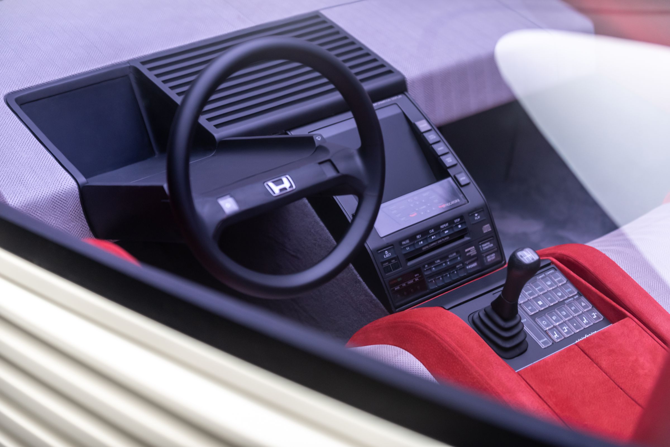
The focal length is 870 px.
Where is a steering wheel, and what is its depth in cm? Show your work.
Position in the image: (277, 179)
Endpoints: (233, 288), (322, 49)
Apparent span = sqrt((322 - 233)^2 + (288 - 49)^2) = 255 px
Real span: about 37.3 cm
Distance from the camera = focal length * real span / apparent span = 870 * 37.3 / 255 = 127.3 cm
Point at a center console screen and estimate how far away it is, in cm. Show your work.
Position in the image: (418, 206)
Endpoints: (374, 224), (459, 189)
Apparent span = sqrt((459 - 374)^2 + (224 - 189)^2) = 92 px
Real span: about 16.4 cm
Distance from the camera = focal length * real span / apparent span = 870 * 16.4 / 92 = 155.1 cm
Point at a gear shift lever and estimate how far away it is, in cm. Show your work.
Position in the image: (507, 308)
Endpoints: (495, 351), (526, 248)
Apparent span = sqrt((526 - 495)^2 + (351 - 248)^2) = 108 px
Real span: about 16.3 cm
Distance from the camera = focal length * real span / apparent span = 870 * 16.3 / 108 = 131.3 cm
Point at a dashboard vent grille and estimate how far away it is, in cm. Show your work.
Position in the image: (265, 76)
Endpoints: (158, 83), (381, 59)
Apparent span = sqrt((381 - 158)^2 + (83 - 59)^2) = 224 px
Real span: about 41.5 cm
Distance from the camera = focal length * real span / apparent span = 870 * 41.5 / 224 = 161.2 cm
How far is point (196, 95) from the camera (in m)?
1.176
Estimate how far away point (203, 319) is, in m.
0.931
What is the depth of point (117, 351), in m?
0.943
